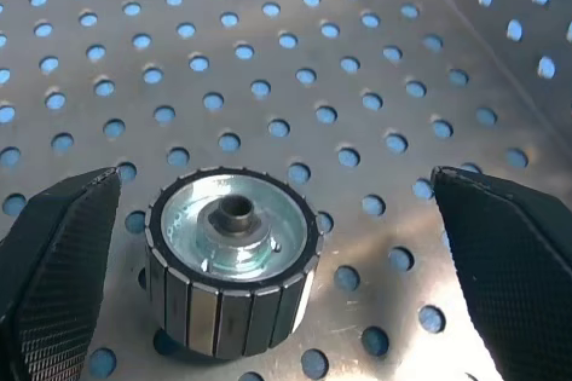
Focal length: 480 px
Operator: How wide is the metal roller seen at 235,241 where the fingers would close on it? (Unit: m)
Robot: about 0.033 m
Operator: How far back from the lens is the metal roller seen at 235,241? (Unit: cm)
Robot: about 9.2 cm
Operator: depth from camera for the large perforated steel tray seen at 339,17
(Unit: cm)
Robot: about 16.8 cm
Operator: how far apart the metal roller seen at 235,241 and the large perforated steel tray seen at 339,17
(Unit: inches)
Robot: about 4.1 in
